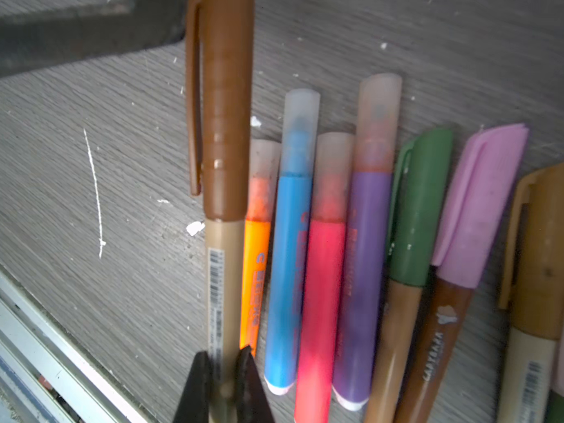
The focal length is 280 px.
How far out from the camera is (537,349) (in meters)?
0.12

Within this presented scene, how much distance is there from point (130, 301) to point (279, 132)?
132mm

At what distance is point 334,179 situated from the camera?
0.407 feet

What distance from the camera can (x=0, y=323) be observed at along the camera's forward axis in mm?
179

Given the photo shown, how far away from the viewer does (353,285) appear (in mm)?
127

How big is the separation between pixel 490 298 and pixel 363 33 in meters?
0.12

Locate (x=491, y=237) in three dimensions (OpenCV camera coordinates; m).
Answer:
(0.075, 0.009, 0.121)

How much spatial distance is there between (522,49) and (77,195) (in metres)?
0.23

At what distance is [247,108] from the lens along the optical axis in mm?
68

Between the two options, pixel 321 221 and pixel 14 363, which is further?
pixel 14 363

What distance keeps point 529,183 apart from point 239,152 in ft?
0.36

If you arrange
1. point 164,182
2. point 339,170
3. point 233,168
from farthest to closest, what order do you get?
1. point 164,182
2. point 339,170
3. point 233,168

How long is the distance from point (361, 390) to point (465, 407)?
43 millimetres

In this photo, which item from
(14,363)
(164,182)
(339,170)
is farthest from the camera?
(14,363)

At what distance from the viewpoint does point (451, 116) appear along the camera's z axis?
0.13 m

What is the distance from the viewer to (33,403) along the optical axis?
17.5 cm

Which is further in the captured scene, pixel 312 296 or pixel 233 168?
pixel 312 296

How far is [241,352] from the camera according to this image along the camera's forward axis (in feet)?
0.28

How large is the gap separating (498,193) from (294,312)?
0.289ft

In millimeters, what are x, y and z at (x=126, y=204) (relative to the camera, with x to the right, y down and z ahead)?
(-97, -4, 154)

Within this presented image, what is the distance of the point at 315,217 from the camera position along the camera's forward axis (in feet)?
0.42

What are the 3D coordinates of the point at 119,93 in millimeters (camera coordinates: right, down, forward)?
(-98, -67, 148)
